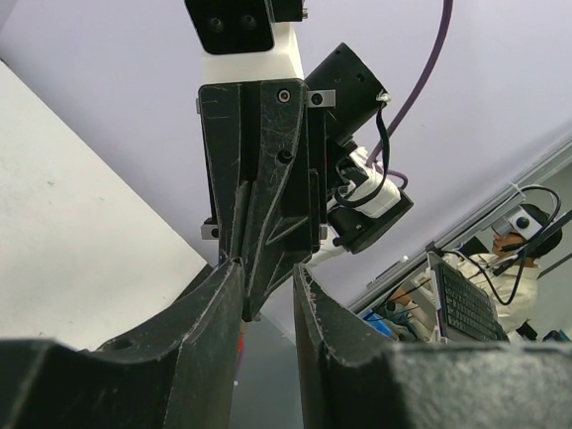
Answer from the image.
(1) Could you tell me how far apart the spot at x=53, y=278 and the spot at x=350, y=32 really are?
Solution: 68 cm
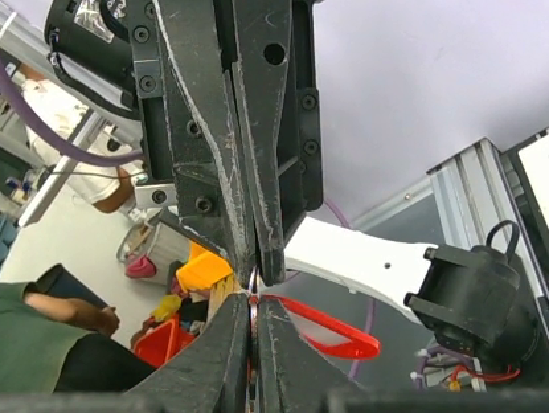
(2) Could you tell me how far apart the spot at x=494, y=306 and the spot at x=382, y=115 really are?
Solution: 33 cm
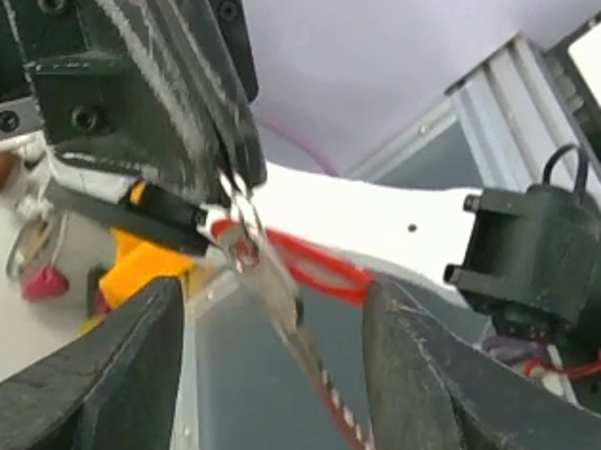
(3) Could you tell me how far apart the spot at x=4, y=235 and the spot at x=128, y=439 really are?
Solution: 286 cm
